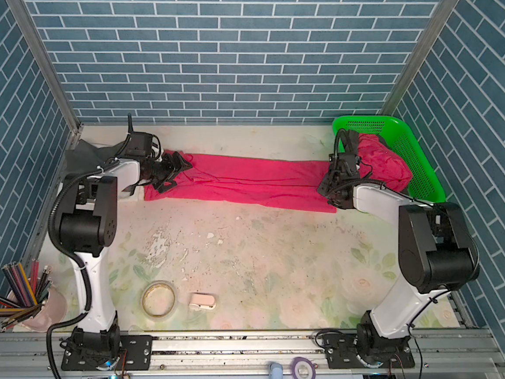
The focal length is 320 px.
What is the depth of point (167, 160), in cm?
94.1
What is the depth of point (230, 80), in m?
1.114
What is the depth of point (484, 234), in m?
0.797
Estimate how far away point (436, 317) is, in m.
0.811
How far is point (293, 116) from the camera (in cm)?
124.4
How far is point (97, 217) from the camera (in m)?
0.563
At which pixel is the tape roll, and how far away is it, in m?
(159, 298), 0.835 m
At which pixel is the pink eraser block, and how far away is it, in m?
(198, 298), 0.807 m
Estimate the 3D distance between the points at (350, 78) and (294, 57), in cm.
22.7
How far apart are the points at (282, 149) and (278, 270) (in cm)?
45.0
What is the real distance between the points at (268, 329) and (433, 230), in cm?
45.7
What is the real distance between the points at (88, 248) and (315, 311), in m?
0.590
